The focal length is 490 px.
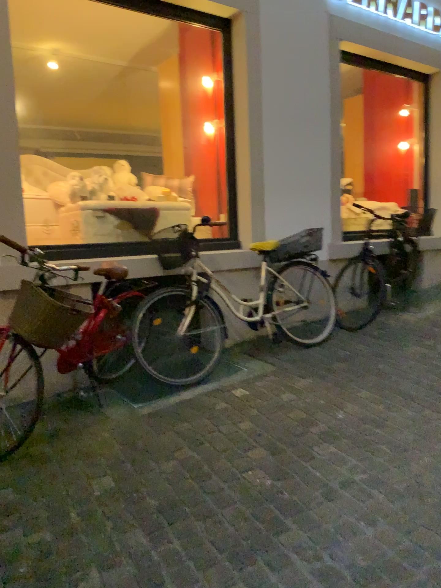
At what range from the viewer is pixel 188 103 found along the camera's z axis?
15.7 feet

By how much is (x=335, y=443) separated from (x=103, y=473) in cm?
115

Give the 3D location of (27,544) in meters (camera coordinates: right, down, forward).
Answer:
(-0.74, 0.99, 1.87)

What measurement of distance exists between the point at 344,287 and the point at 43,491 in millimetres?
3212

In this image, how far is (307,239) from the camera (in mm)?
3834

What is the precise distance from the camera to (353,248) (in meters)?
4.69

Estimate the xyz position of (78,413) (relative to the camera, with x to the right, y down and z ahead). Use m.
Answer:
(-0.85, 0.76, 2.94)

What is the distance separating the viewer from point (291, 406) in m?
2.90

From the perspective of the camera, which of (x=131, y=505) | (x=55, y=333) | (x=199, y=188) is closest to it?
(x=131, y=505)

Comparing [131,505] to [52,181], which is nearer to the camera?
[131,505]

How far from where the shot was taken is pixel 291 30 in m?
4.40

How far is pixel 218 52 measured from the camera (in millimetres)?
4281

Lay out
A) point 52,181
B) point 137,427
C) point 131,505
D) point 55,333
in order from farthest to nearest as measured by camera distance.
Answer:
point 52,181 → point 137,427 → point 55,333 → point 131,505

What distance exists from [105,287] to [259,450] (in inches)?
69.9

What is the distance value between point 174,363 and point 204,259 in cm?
101

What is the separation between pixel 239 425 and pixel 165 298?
1169 mm

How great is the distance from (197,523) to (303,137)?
3532 millimetres

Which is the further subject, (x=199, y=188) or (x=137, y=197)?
(x=199, y=188)

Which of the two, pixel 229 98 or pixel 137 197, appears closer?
pixel 137 197

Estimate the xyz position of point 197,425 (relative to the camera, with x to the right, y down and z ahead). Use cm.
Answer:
(-12, 77, 275)

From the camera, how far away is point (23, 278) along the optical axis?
7.98ft

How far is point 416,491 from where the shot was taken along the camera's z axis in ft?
6.72

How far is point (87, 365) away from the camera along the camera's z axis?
338cm
